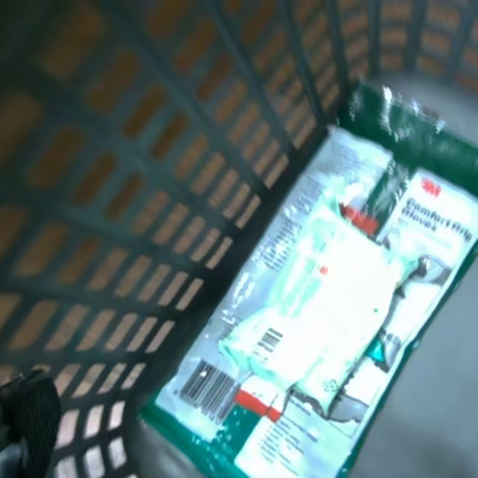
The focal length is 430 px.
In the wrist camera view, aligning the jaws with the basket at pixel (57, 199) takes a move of 8.9 centimeters to the left and 1.2 centimeters up.
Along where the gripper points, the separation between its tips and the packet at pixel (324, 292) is 15.5 centimeters.
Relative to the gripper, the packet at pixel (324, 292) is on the right.
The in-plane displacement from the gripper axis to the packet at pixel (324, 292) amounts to 2.6 centimeters to the right and 7.5 centimeters down.
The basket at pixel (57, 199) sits 17.0 centimeters from the camera.
